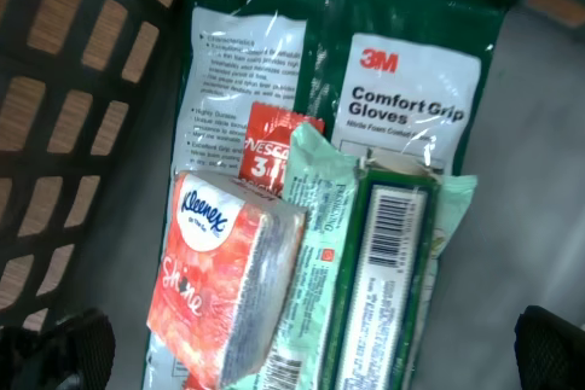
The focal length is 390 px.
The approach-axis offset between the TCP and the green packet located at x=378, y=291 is 3.5 centimeters.
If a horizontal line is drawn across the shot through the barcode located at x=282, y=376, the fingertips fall above it.
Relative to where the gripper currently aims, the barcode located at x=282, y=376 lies 1.4 centimeters left and 7.3 centimeters down.
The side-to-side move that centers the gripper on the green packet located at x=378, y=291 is 2.2 centimeters right.
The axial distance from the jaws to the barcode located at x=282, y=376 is 4.5 centimeters.
